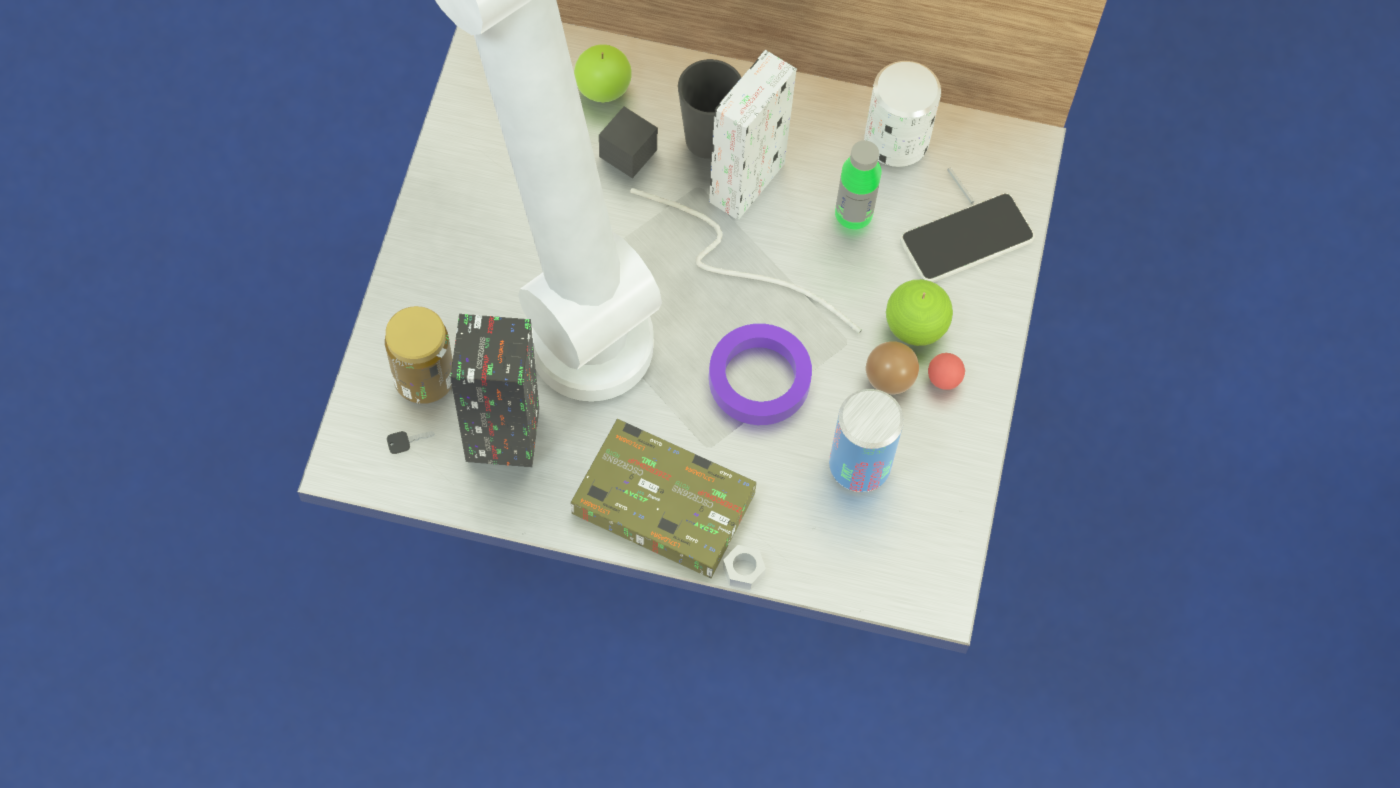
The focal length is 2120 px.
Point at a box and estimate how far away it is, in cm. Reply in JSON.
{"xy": [663, 498], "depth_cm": 218.4}
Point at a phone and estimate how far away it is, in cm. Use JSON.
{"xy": [967, 237], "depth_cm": 235.5}
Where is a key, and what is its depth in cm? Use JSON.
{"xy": [404, 441], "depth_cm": 223.5}
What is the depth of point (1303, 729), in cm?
285.5
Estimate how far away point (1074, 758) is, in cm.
282.9
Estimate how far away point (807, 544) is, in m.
2.202
